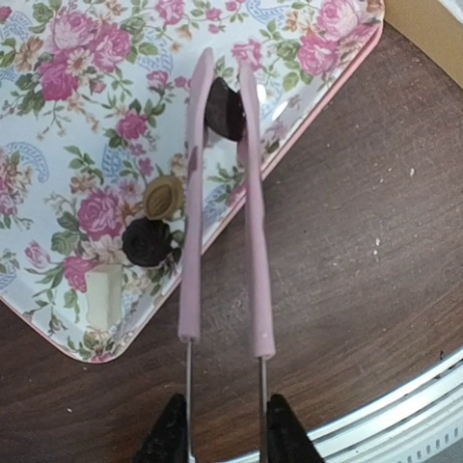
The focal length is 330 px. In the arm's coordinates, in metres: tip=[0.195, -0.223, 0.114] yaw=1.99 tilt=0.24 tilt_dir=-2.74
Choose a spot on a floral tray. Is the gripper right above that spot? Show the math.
Floral tray: pixel (55, 120)
Going straight down, the gripper lands at: (225, 295)
Gap right in the image ≈ -0.102 m
Gap up in the image ≈ 0.109 m
Image right, in the arm's axes = (cos(yaw), sin(yaw)) = (cos(1.99), sin(1.99)) = (-0.407, 0.913)
Image up, in the arm's axes = (-sin(yaw), cos(yaw)) = (-0.913, -0.407)
Move = gap right * image right + gap up * image up = -0.102 * (-0.407, 0.913) + 0.109 * (-0.913, -0.407) = (-0.058, -0.137) m
New position = tip + move = (0.195, -0.223) + (-0.058, -0.137) = (0.137, -0.360) m
Distance to move = sqrt((-0.058)^2 + (-0.137)^2) = 0.149 m
Lined up (within 0.02 m)? 0.149 >= 0.02, so no
